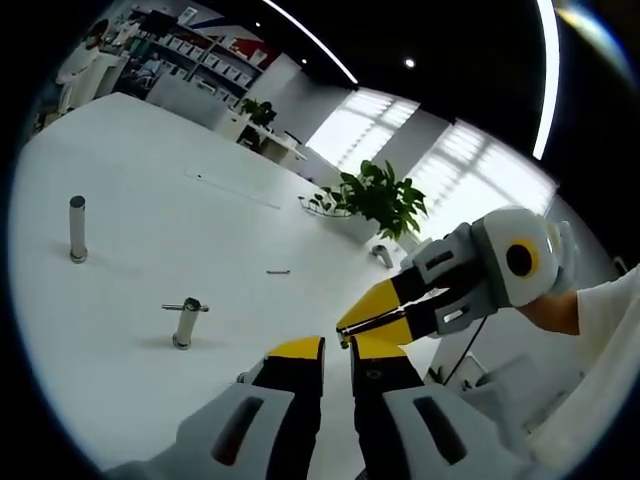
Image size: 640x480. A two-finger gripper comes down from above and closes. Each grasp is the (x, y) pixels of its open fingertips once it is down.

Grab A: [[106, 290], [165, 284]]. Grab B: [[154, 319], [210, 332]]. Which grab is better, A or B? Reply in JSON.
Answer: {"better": "B", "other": "misses"}

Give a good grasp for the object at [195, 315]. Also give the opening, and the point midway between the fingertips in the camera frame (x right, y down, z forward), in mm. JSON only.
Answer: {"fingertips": [[178, 296], [197, 356]], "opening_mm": 58, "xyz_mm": [-120, 65, 132]}

